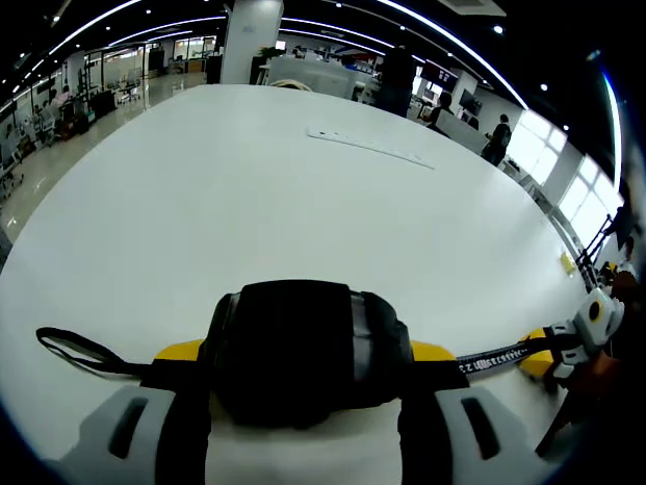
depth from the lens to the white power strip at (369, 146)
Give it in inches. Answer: Its depth is about 16.2 in.
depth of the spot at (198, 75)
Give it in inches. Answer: Its depth is about 130.6 in.
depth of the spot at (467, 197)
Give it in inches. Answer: Its depth is about 15.8 in.
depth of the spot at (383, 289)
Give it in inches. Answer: Its depth is about 7.0 in.
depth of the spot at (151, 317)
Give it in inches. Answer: Its depth is about 4.3 in.
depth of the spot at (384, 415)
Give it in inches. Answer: Its depth is about 4.2 in.
